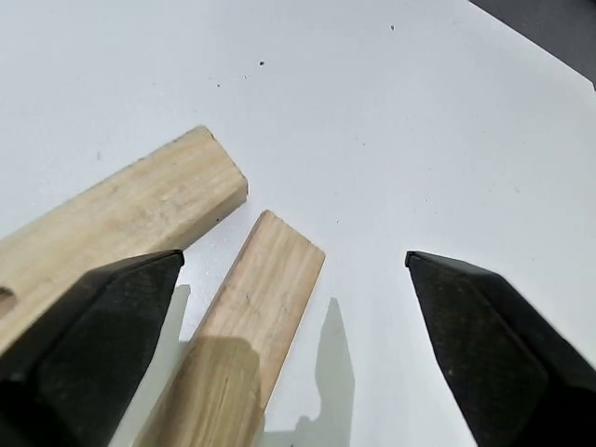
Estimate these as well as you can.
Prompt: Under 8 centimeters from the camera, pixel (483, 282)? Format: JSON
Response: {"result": true}

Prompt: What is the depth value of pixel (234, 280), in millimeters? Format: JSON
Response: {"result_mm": 121}

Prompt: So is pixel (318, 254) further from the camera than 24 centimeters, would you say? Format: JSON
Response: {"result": false}

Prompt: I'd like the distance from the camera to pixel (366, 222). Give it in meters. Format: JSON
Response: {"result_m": 0.177}

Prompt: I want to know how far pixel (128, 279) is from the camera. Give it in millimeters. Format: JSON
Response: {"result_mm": 70}

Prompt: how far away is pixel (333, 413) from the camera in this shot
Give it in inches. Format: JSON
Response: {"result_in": 5.3}

